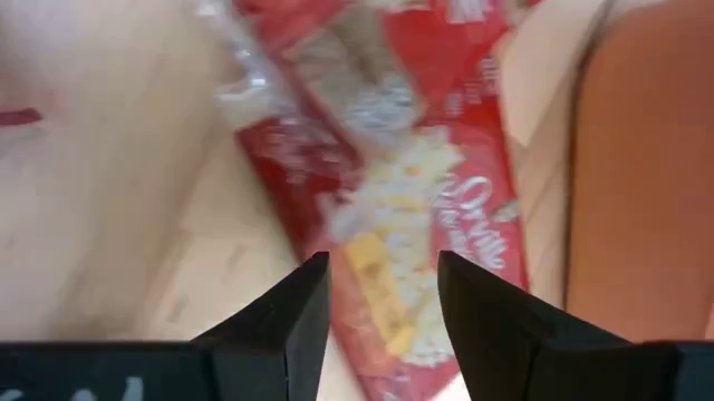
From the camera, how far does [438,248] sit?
0.152 metres

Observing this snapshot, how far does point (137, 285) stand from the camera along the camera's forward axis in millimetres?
109

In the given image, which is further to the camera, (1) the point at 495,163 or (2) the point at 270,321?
(1) the point at 495,163

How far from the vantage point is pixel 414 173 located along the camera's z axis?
0.445 feet

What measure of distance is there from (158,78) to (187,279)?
0.061 meters

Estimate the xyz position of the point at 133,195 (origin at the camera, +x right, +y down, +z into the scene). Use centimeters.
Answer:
(-6.3, -0.2, 10.2)

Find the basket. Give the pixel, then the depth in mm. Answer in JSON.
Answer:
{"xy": [646, 191], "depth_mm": 163}

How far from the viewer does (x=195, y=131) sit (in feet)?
0.349

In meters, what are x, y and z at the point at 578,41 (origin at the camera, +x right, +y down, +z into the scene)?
(0.116, -0.084, 0.186)

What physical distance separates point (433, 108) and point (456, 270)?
0.064m

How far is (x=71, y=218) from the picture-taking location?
96 mm

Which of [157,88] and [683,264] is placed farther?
[683,264]

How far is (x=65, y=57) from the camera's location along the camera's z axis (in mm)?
87

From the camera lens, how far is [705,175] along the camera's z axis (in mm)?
139

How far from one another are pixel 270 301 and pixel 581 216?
19.3 cm

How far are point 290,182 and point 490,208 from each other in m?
0.091

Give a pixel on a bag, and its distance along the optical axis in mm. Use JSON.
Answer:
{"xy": [414, 167], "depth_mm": 135}

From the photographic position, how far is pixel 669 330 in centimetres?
17.2

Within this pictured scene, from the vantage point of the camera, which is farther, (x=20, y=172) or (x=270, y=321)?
(x=20, y=172)
